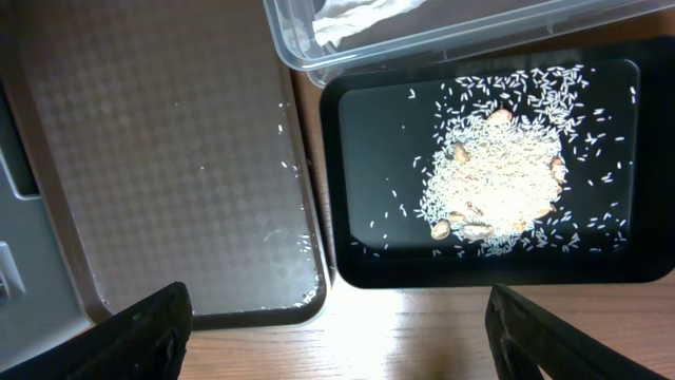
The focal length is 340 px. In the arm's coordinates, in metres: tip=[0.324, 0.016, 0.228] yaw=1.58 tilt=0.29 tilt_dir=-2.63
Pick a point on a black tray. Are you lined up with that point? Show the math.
Black tray: at (371, 148)
Spot straight below the gripper: (370, 181)
Gap right in the image ≈ 0.000 m
Gap up in the image ≈ 0.032 m
Image right, in the arm's axes = (cos(yaw), sin(yaw)) = (cos(1.58), sin(1.58)) = (-0.009, 1.000)
Image up, in the arm's axes = (-sin(yaw), cos(yaw)) = (-1.000, -0.009)
Move = gap right × image right + gap up × image up = 0.000 × (-0.009, 1.000) + 0.032 × (-1.000, -0.009) = (-0.032, 0.000) m
Goal = tip + move = (0.324, 0.016) + (-0.032, 0.000) = (0.292, 0.016) m
Distance to move = √((-0.032)² + 0.000²) = 0.032 m
Lined up (within 0.02 m)? 0.032 ≥ 0.02, so no
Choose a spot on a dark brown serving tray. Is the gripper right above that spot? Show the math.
Dark brown serving tray: at (146, 82)
Spot straight below the gripper: (370, 181)
Gap right in the image ≈ -0.225 m
Gap up in the image ≈ 0.093 m
Image right, in the arm's axes = (cos(yaw), sin(yaw)) = (cos(1.58), sin(1.58)) = (-0.009, 1.000)
Image up, in the arm's axes = (-sin(yaw), cos(yaw)) = (-1.000, -0.009)
Move = gap right × image right + gap up × image up = -0.225 × (-0.009, 1.000) + 0.093 × (-1.000, -0.009) = (-0.091, -0.226) m
Goal = tip + move = (0.324, 0.016) + (-0.091, -0.226) = (0.233, -0.210) m
Distance to move = √((-0.091)² + (-0.226)²) = 0.244 m
Lined up (within 0.02 m)? 0.244 ≥ 0.02, so no
